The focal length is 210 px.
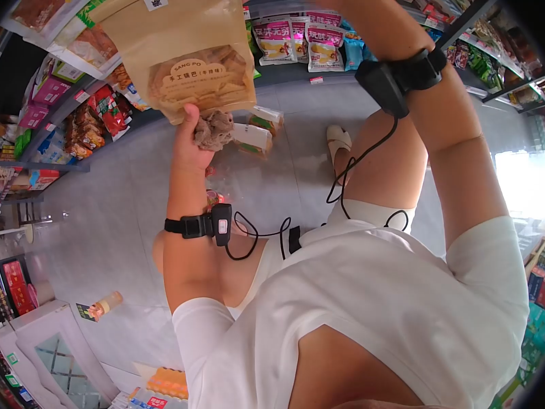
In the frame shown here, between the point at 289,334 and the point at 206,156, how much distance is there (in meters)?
0.286

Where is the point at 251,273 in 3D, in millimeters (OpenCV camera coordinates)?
(-43, 146, 429)

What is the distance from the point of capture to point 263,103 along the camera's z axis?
0.817 meters

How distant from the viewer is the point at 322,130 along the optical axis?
2.914ft

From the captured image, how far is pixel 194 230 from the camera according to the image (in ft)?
1.026

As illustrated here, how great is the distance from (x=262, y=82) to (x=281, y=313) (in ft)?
2.622

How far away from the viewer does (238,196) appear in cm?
83.8

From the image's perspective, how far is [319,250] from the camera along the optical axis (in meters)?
0.342

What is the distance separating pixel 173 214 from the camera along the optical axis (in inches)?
12.25

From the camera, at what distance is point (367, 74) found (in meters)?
0.158

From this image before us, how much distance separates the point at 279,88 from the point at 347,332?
83.7 centimetres

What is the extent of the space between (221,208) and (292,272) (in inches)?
6.05

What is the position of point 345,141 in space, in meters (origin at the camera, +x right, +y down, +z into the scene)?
(0.292, -0.251, 0.774)

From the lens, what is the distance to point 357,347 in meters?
0.158

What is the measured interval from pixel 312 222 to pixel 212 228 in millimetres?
529

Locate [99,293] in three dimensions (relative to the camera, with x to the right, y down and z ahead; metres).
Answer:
(-1.068, 0.547, 0.875)

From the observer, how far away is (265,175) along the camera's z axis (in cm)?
84.9
